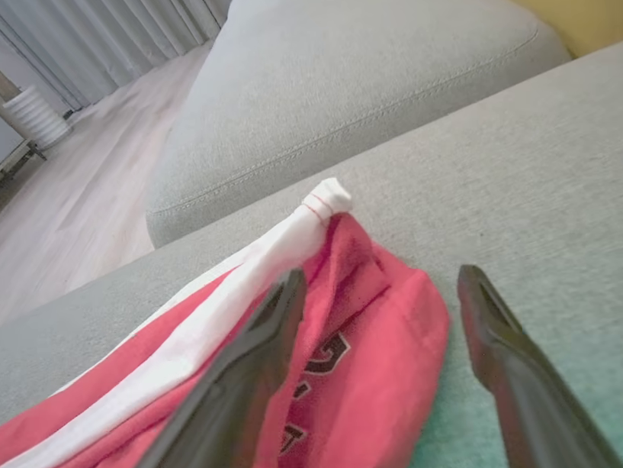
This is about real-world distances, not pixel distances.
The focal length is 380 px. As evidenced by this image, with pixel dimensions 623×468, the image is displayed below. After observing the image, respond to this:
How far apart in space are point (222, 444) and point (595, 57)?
1.114 feet

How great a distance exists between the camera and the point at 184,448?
0.064 meters

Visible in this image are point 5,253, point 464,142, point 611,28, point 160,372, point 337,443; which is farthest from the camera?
point 5,253

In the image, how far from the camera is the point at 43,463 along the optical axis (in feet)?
0.516

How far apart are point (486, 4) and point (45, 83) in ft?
12.684

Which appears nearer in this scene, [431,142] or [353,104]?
[431,142]

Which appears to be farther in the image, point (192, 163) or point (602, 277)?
point (192, 163)

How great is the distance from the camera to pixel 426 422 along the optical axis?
120 mm

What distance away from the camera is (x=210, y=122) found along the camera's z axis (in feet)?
1.732

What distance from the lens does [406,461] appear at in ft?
0.353

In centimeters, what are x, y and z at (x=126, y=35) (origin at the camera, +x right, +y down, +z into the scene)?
(-142.3, -154.1, 322.0)

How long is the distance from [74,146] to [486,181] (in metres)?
2.916

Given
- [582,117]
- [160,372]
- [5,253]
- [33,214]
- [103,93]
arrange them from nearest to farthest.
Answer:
[160,372] < [582,117] < [5,253] < [33,214] < [103,93]

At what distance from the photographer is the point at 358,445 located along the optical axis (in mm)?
112

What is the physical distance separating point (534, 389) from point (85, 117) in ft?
11.893

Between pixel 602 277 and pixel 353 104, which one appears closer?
pixel 602 277

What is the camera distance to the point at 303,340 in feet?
0.436

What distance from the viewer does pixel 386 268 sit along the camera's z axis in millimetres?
153

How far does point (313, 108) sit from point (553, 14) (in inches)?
11.88

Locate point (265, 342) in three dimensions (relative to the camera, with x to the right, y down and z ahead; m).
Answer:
(-0.010, 0.024, 0.085)

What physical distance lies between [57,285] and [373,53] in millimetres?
1275

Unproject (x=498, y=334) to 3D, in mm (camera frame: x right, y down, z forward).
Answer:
(41, 22, 77)

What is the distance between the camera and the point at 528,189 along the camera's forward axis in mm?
172
